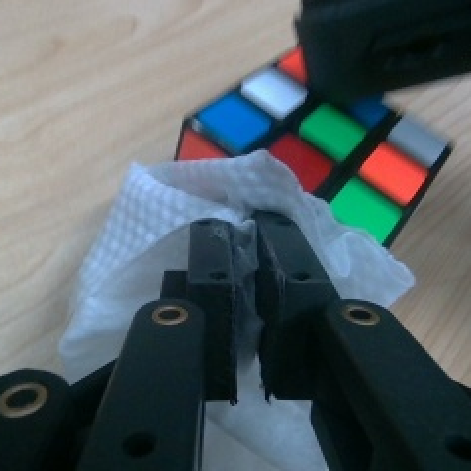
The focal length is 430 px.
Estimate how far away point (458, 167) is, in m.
0.208
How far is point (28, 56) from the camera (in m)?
0.188
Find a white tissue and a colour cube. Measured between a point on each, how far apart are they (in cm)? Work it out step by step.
White tissue: at (175, 192), depth ≈ 9.7 cm
Colour cube: at (365, 157), depth ≈ 11.1 cm
Difference across the image ≈ 4.9 cm
Depth difference = 11.1 − 9.7 = 1.4 cm
Total distance = √(difference across the image² + depth difference²) = √(4.9² + 1.4²) = 5.1 cm
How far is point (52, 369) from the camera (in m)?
0.119
